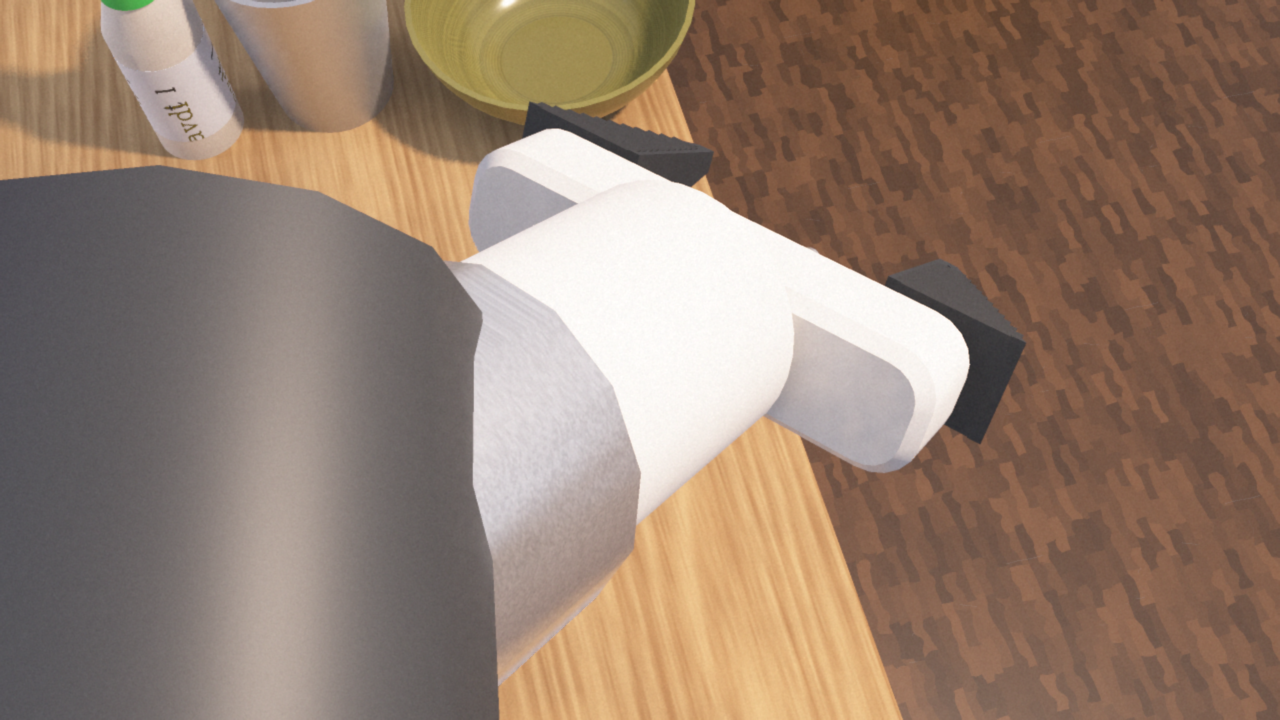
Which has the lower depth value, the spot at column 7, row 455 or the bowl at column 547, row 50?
the spot at column 7, row 455
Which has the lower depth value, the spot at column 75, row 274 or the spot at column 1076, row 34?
the spot at column 75, row 274
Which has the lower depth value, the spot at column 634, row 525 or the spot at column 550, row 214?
the spot at column 634, row 525
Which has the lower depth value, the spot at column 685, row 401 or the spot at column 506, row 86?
the spot at column 685, row 401
